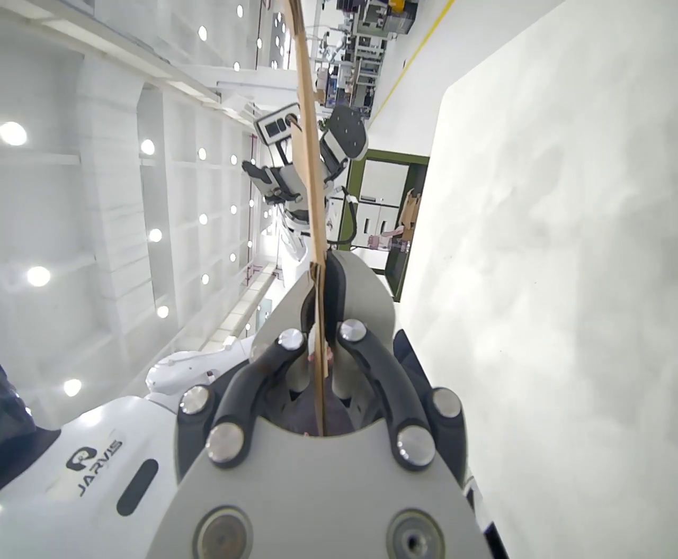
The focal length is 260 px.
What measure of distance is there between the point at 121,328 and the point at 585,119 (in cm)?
547.9

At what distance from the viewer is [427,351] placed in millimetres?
534

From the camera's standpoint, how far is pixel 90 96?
10.444 ft

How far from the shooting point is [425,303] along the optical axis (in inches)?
22.29

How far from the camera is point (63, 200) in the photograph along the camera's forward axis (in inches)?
127.23

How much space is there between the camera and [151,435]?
0.341 meters

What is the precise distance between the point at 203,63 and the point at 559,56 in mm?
6746

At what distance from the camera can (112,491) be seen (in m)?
0.267

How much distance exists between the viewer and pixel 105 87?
3.345m

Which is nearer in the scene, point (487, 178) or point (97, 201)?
point (487, 178)

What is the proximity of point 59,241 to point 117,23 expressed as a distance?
10.369 feet

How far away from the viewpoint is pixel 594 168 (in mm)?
211

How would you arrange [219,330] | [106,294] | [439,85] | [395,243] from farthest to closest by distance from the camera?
[219,330] → [106,294] → [439,85] → [395,243]

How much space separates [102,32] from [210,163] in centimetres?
314.4

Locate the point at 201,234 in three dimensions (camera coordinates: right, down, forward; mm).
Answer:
(-3040, -814, 5778)

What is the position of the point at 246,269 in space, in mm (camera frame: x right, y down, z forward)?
(-2487, -6, 7202)

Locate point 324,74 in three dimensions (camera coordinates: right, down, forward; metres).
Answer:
(-0.179, -4.126, 5.172)

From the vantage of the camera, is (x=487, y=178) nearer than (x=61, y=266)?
Yes

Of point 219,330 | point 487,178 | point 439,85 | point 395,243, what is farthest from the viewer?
point 219,330

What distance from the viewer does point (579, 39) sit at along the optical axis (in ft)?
0.729

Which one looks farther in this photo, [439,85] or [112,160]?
[112,160]

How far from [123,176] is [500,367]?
528.1 centimetres

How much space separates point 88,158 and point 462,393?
16.605 ft
